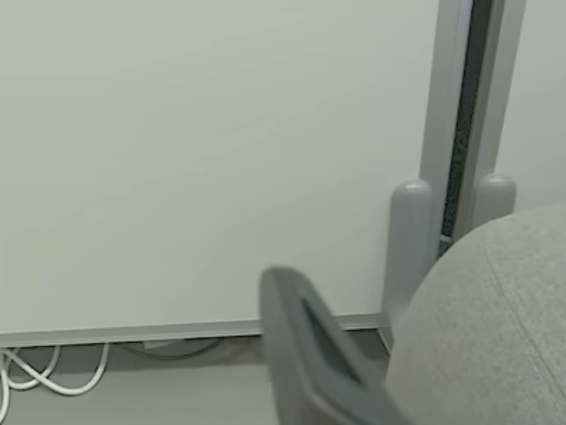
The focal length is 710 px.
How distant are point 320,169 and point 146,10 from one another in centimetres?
23.0

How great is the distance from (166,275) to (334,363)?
2.243ft

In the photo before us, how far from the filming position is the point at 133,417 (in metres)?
0.76

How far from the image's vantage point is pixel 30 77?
63.3 centimetres

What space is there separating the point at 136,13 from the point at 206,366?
427 mm

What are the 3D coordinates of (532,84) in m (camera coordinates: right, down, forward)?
(0.224, -0.117, 0.718)

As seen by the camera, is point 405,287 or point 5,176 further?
point 405,287

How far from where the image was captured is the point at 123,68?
0.65 meters

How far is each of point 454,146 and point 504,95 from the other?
0.220 feet

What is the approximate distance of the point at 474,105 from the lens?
72.7 cm

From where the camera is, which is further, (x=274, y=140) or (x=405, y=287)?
(x=405, y=287)

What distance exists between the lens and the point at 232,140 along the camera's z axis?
695 mm

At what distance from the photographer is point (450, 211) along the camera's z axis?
0.79 meters

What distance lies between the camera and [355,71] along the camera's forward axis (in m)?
0.68

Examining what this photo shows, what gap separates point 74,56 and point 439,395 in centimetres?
43.1

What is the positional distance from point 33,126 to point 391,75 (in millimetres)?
339

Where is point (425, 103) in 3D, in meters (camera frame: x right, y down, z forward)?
(0.129, -0.102, 0.711)

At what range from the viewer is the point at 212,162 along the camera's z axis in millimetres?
703

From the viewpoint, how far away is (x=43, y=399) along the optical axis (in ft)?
2.55

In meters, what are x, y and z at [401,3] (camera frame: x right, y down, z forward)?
(0.099, -0.183, 0.662)
